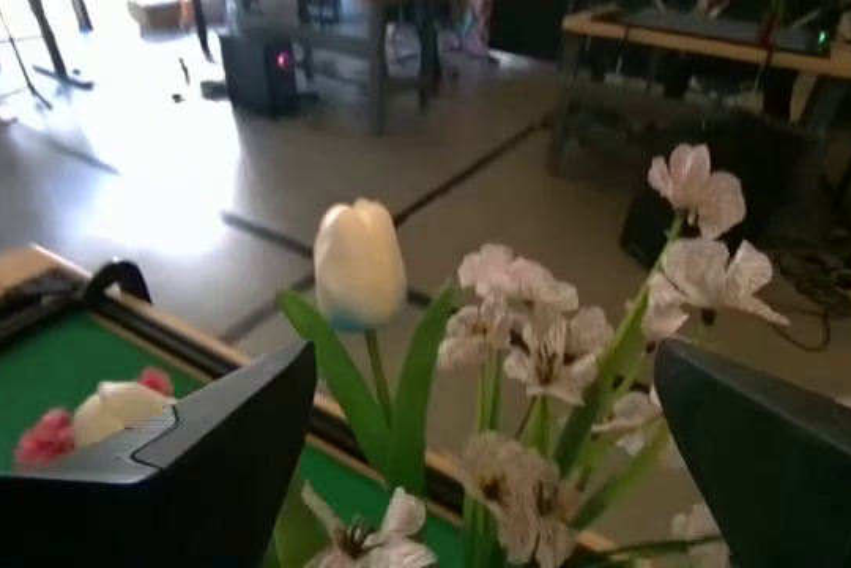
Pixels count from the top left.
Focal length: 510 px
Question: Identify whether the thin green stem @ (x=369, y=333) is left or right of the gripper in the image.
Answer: left

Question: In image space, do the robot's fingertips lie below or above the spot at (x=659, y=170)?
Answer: below

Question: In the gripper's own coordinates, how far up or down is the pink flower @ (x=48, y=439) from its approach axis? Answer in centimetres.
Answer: 20.3 cm down

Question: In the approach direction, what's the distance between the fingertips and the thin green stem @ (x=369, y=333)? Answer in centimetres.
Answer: approximately 6.8 cm

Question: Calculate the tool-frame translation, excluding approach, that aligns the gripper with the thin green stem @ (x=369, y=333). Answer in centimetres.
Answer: 3.9 cm to the left / 2.6 cm down

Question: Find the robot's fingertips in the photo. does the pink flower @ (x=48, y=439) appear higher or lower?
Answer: lower

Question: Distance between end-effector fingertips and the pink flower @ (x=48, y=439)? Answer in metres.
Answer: approximately 0.450 m

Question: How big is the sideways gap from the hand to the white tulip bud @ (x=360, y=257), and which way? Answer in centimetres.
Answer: 4.1 cm to the left

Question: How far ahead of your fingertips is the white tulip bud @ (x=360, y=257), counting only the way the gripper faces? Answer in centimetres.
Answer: approximately 6.9 cm

